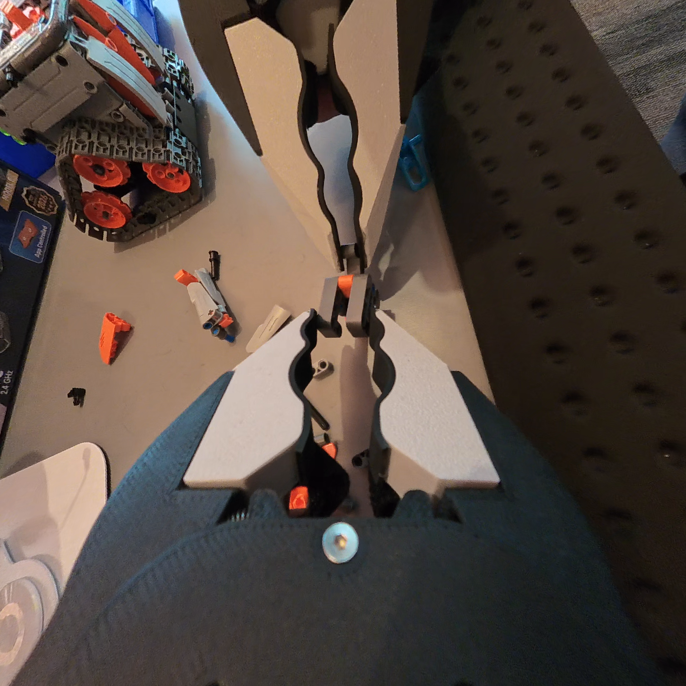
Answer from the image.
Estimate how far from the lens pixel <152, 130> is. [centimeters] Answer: Roughly 23.5 centimeters.
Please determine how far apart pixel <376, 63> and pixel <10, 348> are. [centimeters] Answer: Estimated: 40.7 centimeters.
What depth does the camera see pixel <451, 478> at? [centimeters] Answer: Somewhere near 6.3 centimeters.
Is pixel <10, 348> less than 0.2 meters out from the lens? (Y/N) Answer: N
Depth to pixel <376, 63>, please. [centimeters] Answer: It's about 11.2 centimeters away.
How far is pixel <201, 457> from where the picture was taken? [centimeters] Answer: Roughly 6.7 centimeters from the viewpoint.
